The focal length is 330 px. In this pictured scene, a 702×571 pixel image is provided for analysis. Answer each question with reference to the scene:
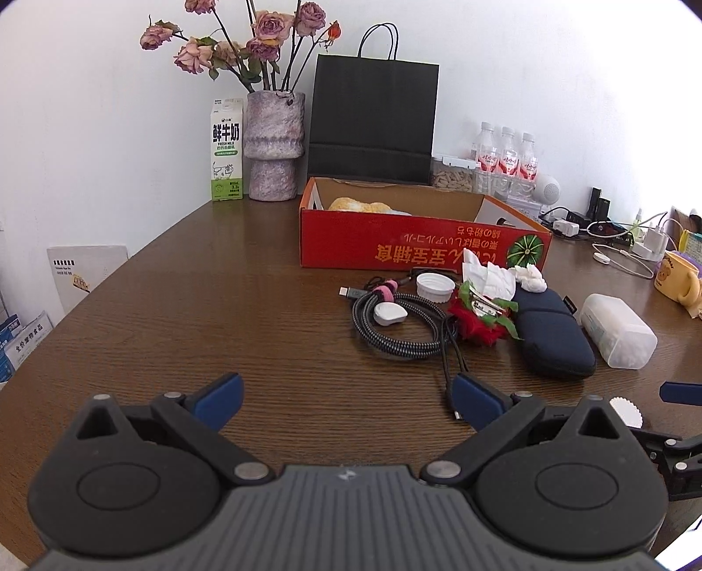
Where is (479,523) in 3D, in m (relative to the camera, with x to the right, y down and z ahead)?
(0.022, 0.039, 0.042)

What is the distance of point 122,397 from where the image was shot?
18.4cm

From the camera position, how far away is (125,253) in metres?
0.833

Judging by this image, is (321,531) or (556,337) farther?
(556,337)

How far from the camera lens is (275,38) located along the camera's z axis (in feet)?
1.451

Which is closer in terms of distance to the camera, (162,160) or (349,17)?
(349,17)

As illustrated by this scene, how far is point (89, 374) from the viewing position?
7.69 inches

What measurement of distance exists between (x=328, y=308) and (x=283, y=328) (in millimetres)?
53

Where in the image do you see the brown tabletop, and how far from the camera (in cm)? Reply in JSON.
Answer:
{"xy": [220, 334], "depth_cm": 26.1}

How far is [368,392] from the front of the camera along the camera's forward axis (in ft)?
0.713

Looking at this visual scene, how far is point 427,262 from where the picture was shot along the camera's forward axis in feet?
1.261

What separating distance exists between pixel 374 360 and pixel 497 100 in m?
0.761

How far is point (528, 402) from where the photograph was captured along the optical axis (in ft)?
0.279

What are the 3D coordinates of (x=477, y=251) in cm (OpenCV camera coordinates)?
(15.8, -5.3, 37.9)

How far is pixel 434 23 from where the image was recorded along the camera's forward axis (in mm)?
567

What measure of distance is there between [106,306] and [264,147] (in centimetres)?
46.0

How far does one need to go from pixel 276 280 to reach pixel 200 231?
0.228m

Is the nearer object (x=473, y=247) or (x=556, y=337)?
(x=556, y=337)
